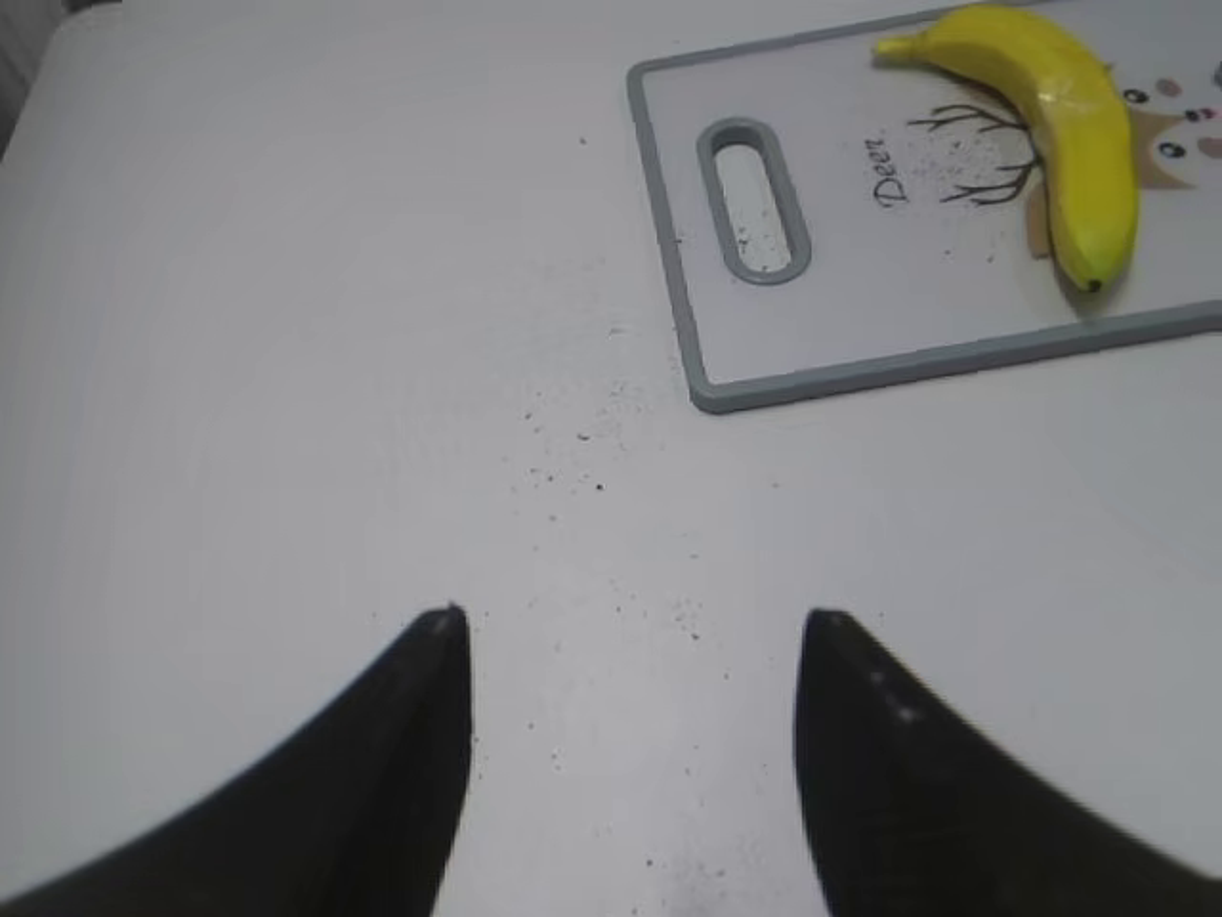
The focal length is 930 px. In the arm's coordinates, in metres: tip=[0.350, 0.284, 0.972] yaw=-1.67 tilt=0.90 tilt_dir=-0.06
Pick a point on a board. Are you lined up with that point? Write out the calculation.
Board: at (841, 362)
Spot straight below the gripper: (658, 878)
Error right in the image ≈ 0.081 m
Error up in the image ≈ 0.196 m
Image right, in the arm's axes = (cos(yaw), sin(yaw)) = (cos(-1.67), sin(-1.67)) = (-0.099, -0.995)
Image up, in the arm's axes = (-sin(yaw), cos(yaw)) = (0.995, -0.099)
Move = error right * image right + error up * image up = 0.081 * (-0.099, -0.995) + 0.196 * (0.995, -0.099) = (0.187, -0.100) m
New position = tip + move = (0.350, 0.284) + (0.187, -0.100) = (0.537, 0.184) m
Distance to move = sqrt(0.187^2 + (-0.100)^2) = 0.212 m
Lined up (within 0.02 m)? 0.212 >= 0.02, so no
